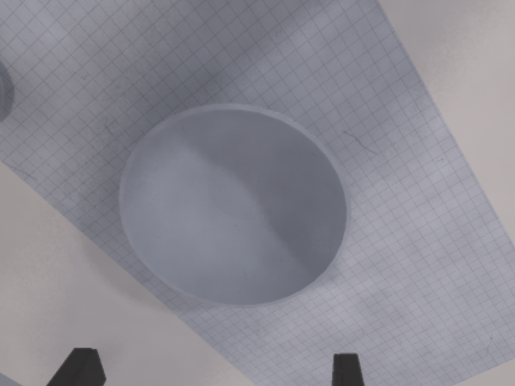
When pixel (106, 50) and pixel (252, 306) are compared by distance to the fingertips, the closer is pixel (252, 306).
